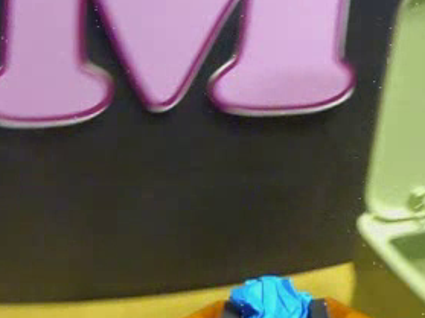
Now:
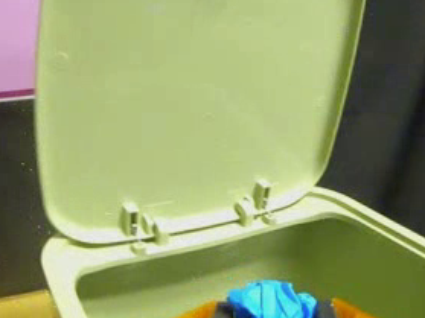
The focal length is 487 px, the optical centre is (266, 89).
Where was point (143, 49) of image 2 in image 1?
out of view
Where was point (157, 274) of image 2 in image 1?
out of view
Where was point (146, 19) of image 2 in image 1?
out of view
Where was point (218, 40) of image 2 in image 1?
out of view
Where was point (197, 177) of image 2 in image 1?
out of view
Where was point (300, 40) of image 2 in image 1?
out of view
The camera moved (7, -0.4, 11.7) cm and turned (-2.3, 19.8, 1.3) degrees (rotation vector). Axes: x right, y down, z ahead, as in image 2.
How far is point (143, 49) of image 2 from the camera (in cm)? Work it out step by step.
Match in image 1: out of view, so can't triangulate
Estimated depth ≈ 22.8 cm
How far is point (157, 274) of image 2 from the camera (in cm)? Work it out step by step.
Match in image 1: out of view, so can't triangulate
Estimated depth ≈ 27.0 cm
